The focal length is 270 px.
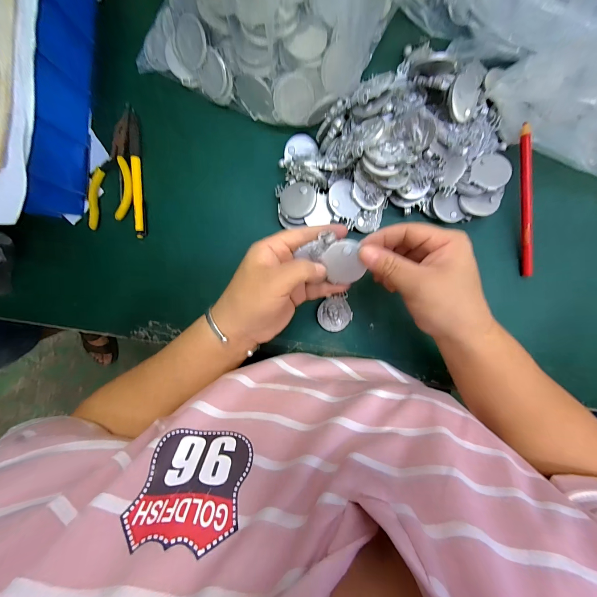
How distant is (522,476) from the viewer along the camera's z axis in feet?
0.550

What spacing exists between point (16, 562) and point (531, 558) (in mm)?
224

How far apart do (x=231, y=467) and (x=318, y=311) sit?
0.618ft

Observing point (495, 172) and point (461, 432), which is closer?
point (461, 432)

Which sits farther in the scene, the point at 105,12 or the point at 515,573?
the point at 105,12

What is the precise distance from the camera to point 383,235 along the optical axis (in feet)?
0.727

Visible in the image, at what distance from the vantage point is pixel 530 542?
0.131 meters

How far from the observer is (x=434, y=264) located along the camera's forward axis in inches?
7.99

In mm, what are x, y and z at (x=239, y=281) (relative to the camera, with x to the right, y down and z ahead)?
(-47, -14, 212)

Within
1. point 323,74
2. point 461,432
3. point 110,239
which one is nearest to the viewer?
point 461,432

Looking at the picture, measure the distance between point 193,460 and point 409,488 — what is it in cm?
12.6

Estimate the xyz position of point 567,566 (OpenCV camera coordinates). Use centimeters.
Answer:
(12.1, 12.1, 12.0)

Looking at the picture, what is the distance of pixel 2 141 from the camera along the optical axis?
0.219m

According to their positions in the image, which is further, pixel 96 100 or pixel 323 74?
pixel 96 100

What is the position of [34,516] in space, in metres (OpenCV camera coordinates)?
(-0.123, 0.102, 0.124)

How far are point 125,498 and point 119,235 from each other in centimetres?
28.0

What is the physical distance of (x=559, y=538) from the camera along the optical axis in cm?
13.3

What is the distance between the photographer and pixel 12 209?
0.722 ft

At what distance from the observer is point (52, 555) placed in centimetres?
11.1

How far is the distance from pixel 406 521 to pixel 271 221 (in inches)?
11.36

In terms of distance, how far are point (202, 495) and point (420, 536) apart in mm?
110

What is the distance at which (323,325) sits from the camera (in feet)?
1.029

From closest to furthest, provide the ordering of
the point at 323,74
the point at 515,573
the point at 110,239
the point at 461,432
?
1. the point at 515,573
2. the point at 461,432
3. the point at 323,74
4. the point at 110,239
